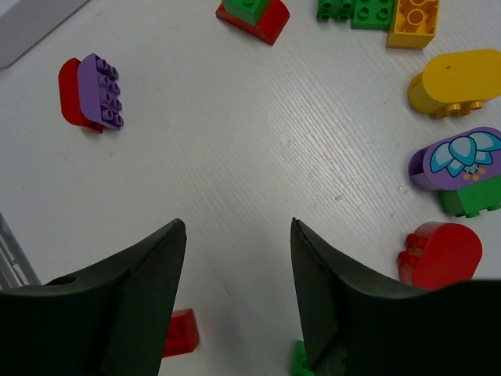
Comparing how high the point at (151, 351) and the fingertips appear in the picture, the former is lower.
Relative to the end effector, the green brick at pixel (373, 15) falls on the right.
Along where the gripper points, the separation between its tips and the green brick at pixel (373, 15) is 7.9 inches.
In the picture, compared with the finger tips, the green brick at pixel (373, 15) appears higher.
